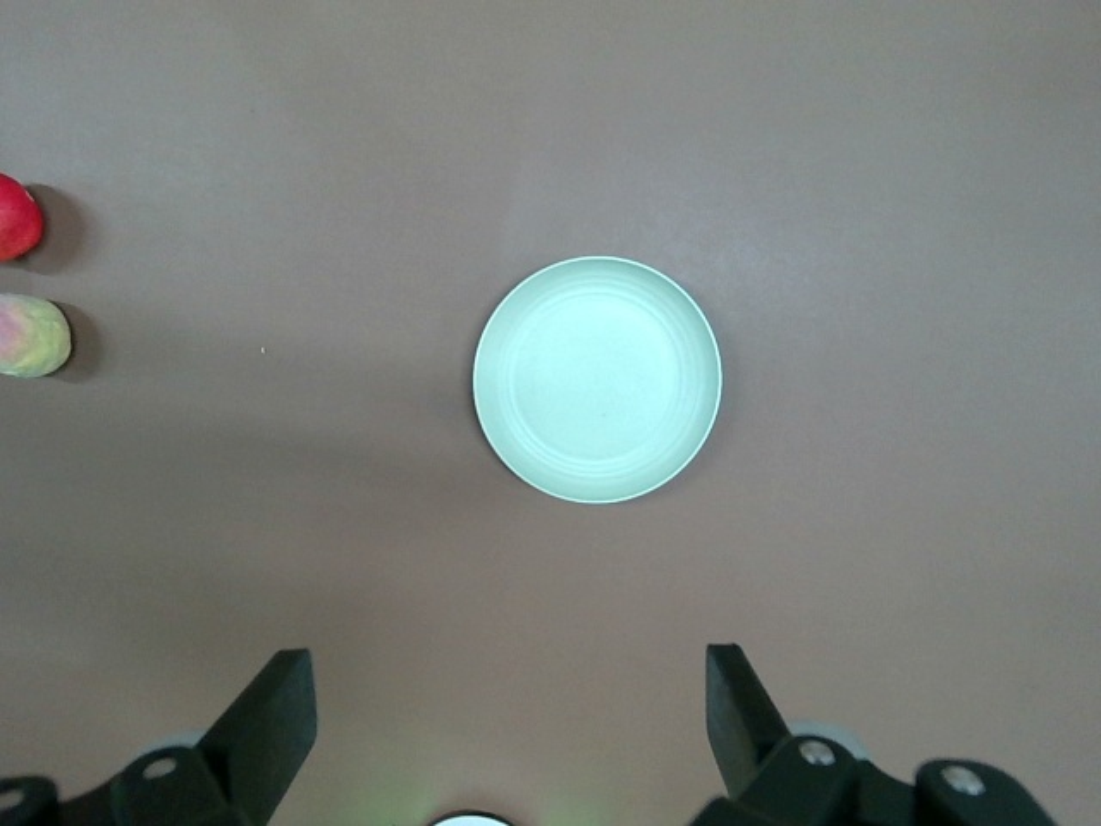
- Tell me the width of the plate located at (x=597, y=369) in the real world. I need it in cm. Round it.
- 22 centimetres.
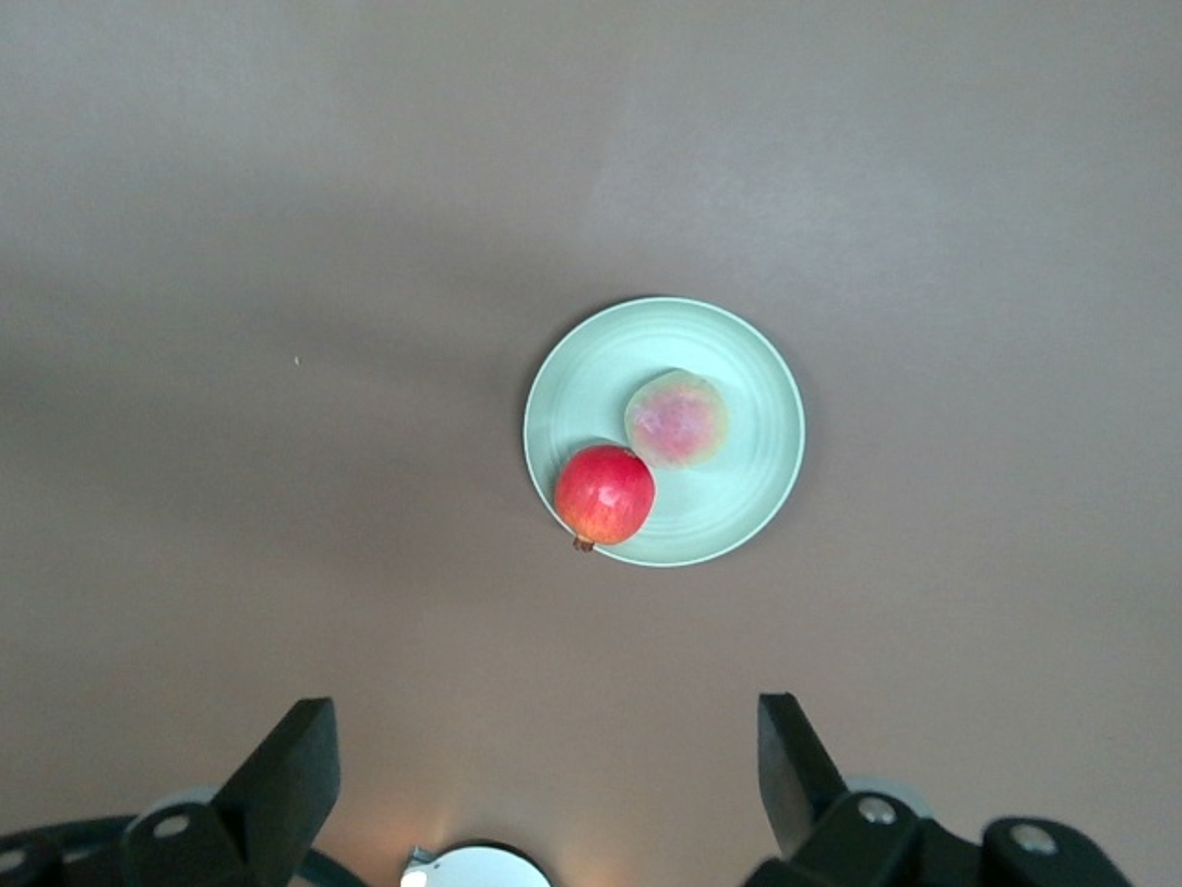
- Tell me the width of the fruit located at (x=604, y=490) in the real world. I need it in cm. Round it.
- 8 centimetres.
